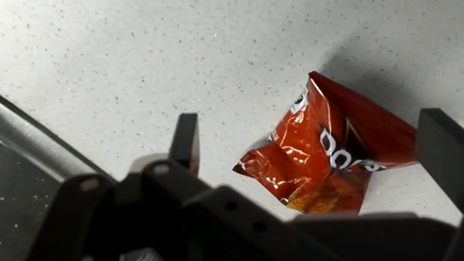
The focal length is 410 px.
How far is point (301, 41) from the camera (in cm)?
32.8
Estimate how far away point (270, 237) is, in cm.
8.2
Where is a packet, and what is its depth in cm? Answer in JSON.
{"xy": [338, 140], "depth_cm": 29.6}
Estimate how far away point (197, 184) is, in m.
0.107
